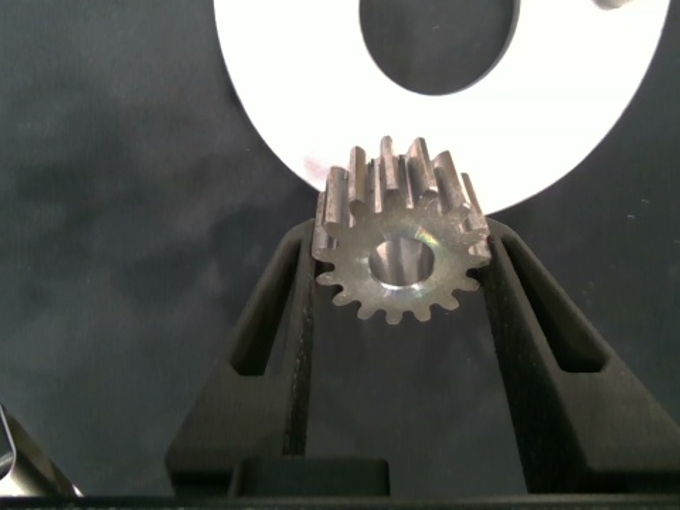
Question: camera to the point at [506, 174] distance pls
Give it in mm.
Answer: 156

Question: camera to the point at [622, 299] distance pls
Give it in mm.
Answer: 180

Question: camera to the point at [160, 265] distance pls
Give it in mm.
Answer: 183

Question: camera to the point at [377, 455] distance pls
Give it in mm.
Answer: 216

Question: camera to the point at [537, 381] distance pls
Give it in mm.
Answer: 79

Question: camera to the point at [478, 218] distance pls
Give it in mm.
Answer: 103

